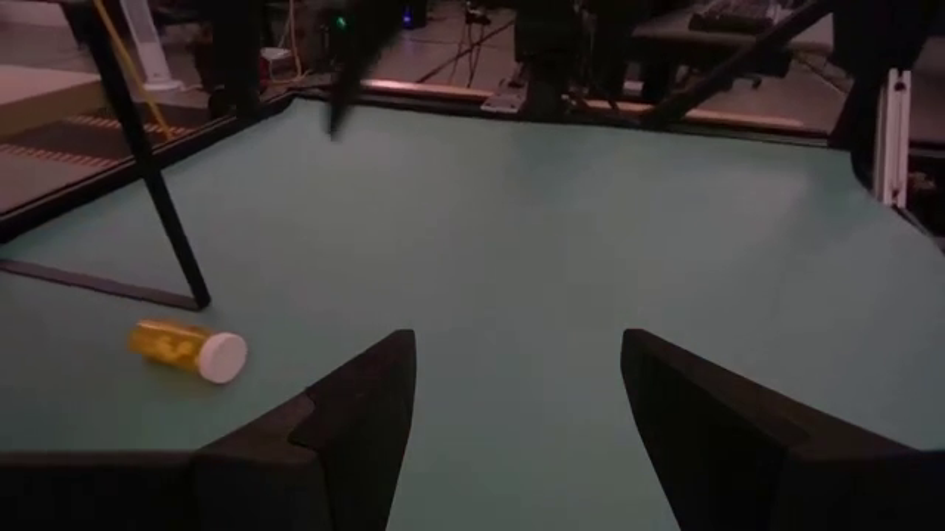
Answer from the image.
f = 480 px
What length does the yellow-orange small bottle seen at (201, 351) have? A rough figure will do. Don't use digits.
seven centimetres
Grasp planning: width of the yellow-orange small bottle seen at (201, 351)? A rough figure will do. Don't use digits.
two centimetres
